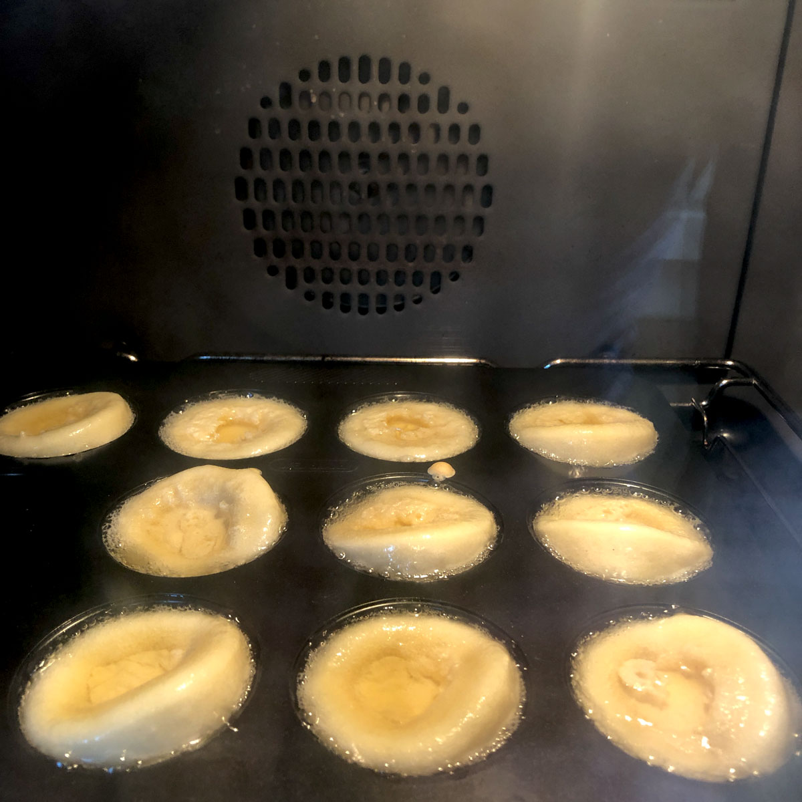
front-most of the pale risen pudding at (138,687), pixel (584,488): pale risen pudding at (138,687)
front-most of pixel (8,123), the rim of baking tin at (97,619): rim of baking tin at (97,619)
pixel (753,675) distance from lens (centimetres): 28.7
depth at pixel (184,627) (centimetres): 30.5
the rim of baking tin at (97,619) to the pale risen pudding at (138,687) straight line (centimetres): 3.5
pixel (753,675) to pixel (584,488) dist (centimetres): 9.9
